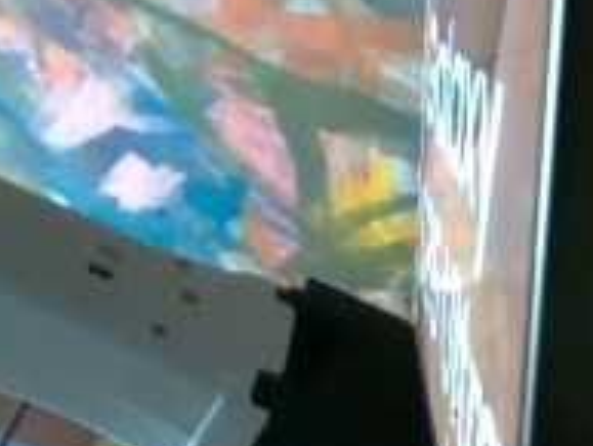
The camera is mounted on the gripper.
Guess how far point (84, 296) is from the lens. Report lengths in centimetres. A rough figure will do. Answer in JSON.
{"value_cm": 32}
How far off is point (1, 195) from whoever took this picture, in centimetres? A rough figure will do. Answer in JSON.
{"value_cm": 33}
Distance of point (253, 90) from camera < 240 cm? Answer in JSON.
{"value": true}
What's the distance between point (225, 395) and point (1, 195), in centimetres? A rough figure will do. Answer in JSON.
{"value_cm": 9}
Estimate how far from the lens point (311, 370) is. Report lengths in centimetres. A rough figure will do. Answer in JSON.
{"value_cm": 34}
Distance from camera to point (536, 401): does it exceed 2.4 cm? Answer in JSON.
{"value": true}
